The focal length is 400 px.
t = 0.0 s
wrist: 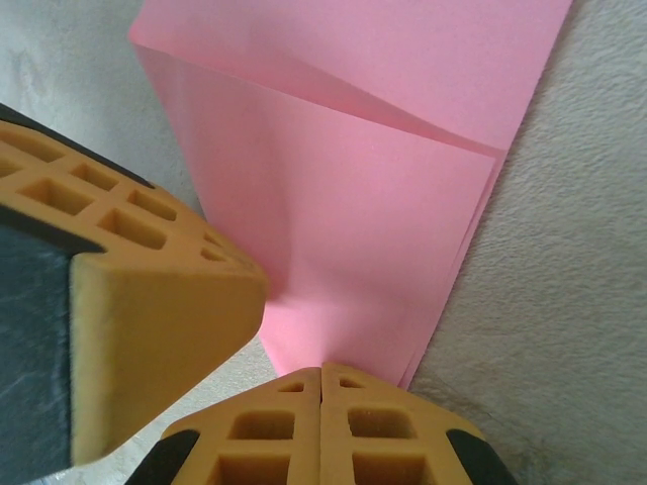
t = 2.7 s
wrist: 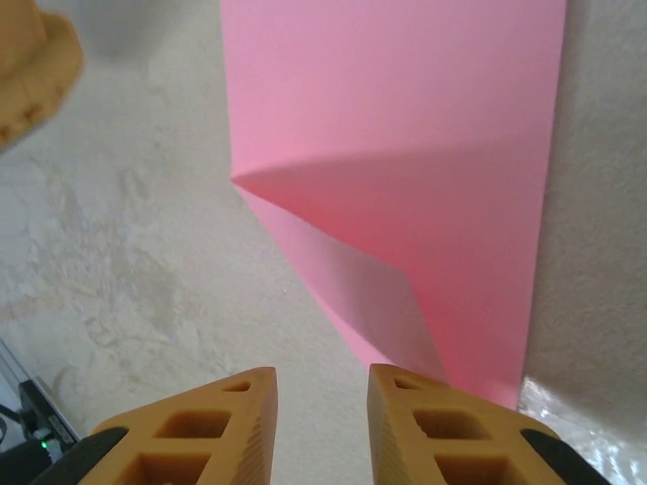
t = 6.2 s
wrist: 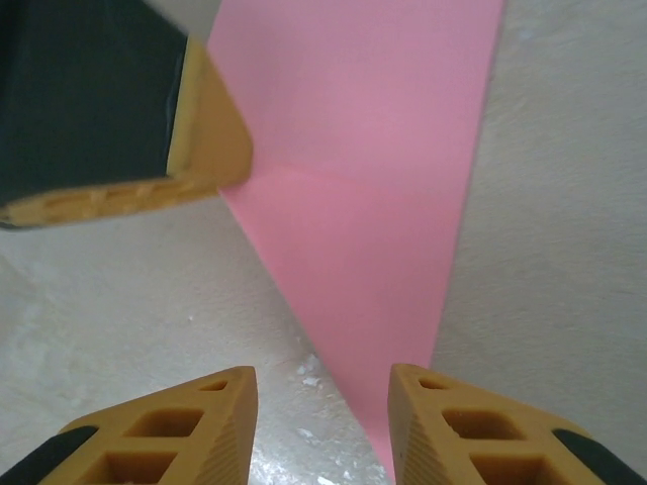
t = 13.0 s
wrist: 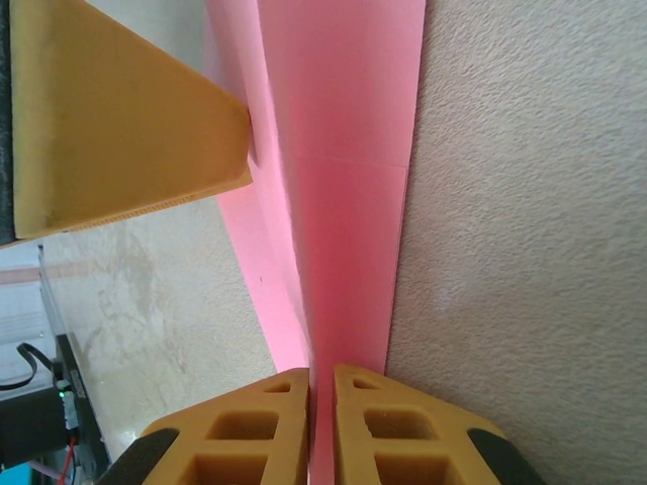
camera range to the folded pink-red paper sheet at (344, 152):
0.087 m
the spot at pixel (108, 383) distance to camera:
0.314 m
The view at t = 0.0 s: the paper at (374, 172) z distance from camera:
0.077 m
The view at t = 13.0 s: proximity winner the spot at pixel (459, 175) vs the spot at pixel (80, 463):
The spot at pixel (459, 175)
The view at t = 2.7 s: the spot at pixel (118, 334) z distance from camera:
0.251 m
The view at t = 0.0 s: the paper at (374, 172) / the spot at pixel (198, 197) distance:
0.054 m
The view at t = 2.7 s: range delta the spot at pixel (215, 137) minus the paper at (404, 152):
0.048 m
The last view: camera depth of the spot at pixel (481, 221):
0.069 m
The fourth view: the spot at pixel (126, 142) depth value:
0.061 m
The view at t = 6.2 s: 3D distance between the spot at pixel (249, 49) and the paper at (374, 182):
0.080 m
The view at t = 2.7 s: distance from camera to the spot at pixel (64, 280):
0.295 m
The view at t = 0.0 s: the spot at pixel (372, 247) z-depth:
0.080 m
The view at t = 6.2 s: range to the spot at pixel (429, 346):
0.135 m
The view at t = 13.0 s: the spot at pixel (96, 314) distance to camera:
0.325 m
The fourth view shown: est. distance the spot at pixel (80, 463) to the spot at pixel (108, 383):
0.163 m
